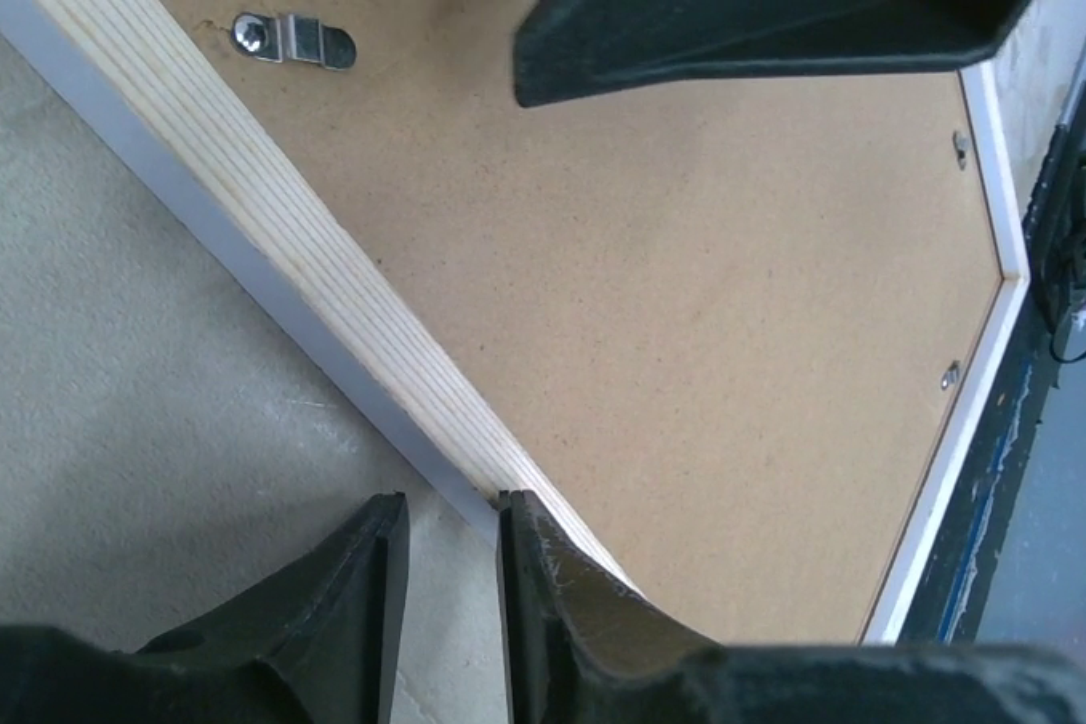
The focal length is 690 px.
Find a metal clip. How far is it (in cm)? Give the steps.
Position in the image: (269, 39)
Edge pixels: (233, 31), (354, 48)
Span in pixels = √((354 − 233)² + (48 − 31)²) = 122 px
Actual span ≈ 2.2 cm
Distance from the camera = focal length × actual span / span in pixels = 690 × 2.2 / 122 = 12.4 cm
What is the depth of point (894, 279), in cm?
30.0
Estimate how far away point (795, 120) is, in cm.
23.8
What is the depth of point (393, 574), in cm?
12.0
